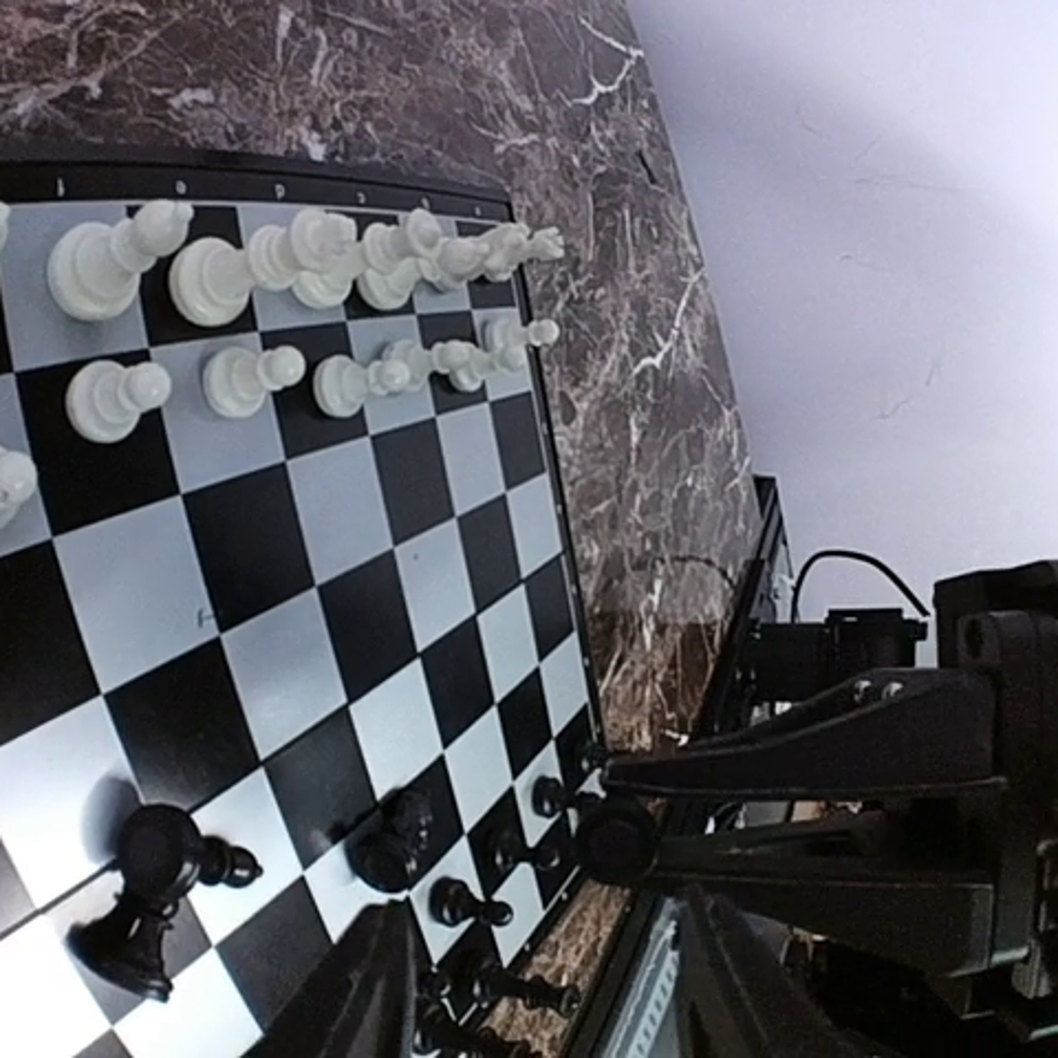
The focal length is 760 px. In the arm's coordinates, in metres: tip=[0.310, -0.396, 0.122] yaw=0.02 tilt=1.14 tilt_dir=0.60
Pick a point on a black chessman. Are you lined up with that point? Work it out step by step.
Black chessman: at (166, 858)
Where the gripper would land if it went straight down: (212, 841)
Error right in the picture: about -0.008 m
Error up in the picture: about -0.003 m
Picture right, in the arm's axes = (cos(yaw), sin(yaw)) = (cos(0.02), sin(0.02)) = (1.000, 0.020)
Picture up, in the arm's axes = (-sin(yaw), cos(yaw)) = (-0.020, 1.000)
Move = error right * picture right + error up * picture up = -0.008 * (1.000, 0.020) + (-0.003) * (-0.020, 1.000) = (-0.008, -0.003) m
New position = tip + move = (0.310, -0.396) + (-0.008, -0.003) = (0.302, -0.399) m
Length of the move = sqrt((-0.008)^2 + (-0.003)^2) = 0.009 m
Lined up (within 0.02 m)? 0.009 < 0.02, so yes
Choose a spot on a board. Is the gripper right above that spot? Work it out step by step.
Board: at (289, 616)
Where the gripper would land if it went straight down: (212, 841)
Error right in the picture: about 0.038 m
Error up in the picture: about 0.043 m
Picture right, in the arm's axes = (cos(yaw), sin(yaw)) = (cos(0.02), sin(0.02)) = (1.000, 0.020)
Picture up, in the arm's axes = (-sin(yaw), cos(yaw)) = (-0.020, 1.000)
Move = error right * picture right + error up * picture up = 0.038 * (1.000, 0.020) + 0.043 * (-0.020, 1.000) = (0.037, 0.044) m
New position = tip + move = (0.310, -0.396) + (0.037, 0.044) = (0.347, -0.352) m
Length of the move = sqrt(0.037^2 + 0.044^2) = 0.057 m
Lined up (within 0.02 m)? 0.057 >= 0.02, so no
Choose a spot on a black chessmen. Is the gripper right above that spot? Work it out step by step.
Black chessmen: at (490, 981)
Where the gripper would land if it went straight down: (212, 841)
Error right in the picture: about 0.108 m
Error up in the picture: about -0.079 m
Picture right, in the arm's axes = (cos(yaw), sin(yaw)) = (cos(0.02), sin(0.02)) = (1.000, 0.020)
Picture up, in the arm's axes = (-sin(yaw), cos(yaw)) = (-0.020, 1.000)
Move = error right * picture right + error up * picture up = 0.108 * (1.000, 0.020) + (-0.079) * (-0.020, 1.000) = (0.110, -0.077) m
New position = tip + move = (0.310, -0.396) + (0.110, -0.077) = (0.420, -0.473) m
Length of the move = sqrt(0.110^2 + (-0.077)^2) = 0.134 m
Lined up (within 0.02 m)? 0.134 >= 0.02, so no
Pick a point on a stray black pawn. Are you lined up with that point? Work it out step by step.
Stray black pawn: at (455, 904)
Where the gripper would land if it went straight down: (212, 841)
Error right in the picture: about 0.094 m
Error up in the picture: about -0.045 m
Picture right, in the arm's axes = (cos(yaw), sin(yaw)) = (cos(0.02), sin(0.02)) = (1.000, 0.020)
Picture up, in the arm's axes = (-sin(yaw), cos(yaw)) = (-0.020, 1.000)
Move = error right * picture right + error up * picture up = 0.094 * (1.000, 0.020) + (-0.045) * (-0.020, 1.000) = (0.095, -0.043) m
New position = tip + move = (0.310, -0.396) + (0.095, -0.043) = (0.405, -0.439) m
Length of the move = sqrt(0.095^2 + (-0.043)^2) = 0.104 m
Lined up (within 0.02 m)? 0.104 >= 0.02, so no
